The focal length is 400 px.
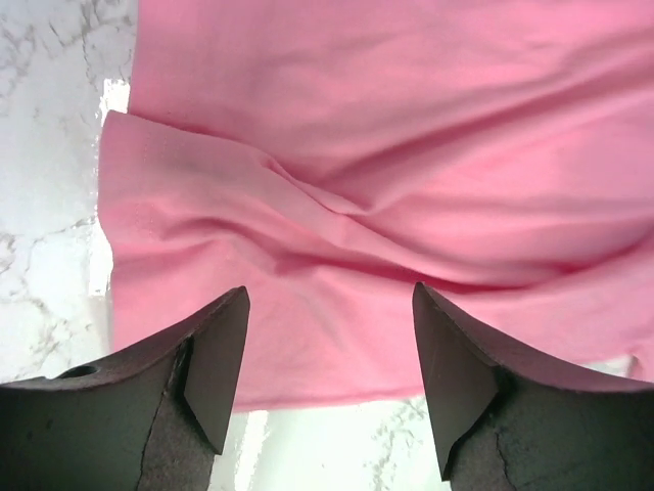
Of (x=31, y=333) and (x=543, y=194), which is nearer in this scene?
(x=31, y=333)

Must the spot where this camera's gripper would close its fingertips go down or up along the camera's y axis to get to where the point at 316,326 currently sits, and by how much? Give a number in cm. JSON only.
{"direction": "down", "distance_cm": 3.0}

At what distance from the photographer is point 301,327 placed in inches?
9.55

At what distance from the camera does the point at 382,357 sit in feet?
0.888

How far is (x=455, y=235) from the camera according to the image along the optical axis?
0.823 ft

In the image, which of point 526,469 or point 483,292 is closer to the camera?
point 526,469

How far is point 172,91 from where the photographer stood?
176 mm

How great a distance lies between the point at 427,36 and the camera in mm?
200

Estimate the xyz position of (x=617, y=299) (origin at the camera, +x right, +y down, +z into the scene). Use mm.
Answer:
(232, 42, 322)

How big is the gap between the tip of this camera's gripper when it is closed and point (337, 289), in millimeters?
91

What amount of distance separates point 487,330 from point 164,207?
157 mm

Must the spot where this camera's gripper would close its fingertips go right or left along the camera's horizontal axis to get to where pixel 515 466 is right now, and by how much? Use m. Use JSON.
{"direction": "right", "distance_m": 0.033}

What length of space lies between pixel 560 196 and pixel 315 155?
0.562ft

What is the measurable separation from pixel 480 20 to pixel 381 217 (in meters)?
0.114

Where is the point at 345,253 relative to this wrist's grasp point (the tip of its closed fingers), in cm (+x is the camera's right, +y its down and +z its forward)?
(0.9, -1.5, 8.3)

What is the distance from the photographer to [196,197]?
19.6cm

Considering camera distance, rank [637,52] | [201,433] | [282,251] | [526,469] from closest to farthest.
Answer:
[526,469] → [201,433] → [282,251] → [637,52]

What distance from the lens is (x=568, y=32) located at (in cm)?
22.2

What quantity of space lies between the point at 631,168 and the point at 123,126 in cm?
31.4

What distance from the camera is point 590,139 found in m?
0.254

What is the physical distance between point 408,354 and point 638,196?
0.661 ft

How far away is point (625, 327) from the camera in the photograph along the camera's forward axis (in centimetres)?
34.0

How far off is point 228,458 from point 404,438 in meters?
0.133

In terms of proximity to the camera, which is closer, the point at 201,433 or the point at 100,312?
the point at 201,433

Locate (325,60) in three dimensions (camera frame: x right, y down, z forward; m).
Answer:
(-0.003, -0.089, 0.190)

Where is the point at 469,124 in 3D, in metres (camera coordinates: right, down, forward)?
(0.077, -0.069, 0.225)

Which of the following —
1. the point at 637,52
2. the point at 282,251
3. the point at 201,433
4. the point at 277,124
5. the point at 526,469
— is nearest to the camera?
the point at 526,469
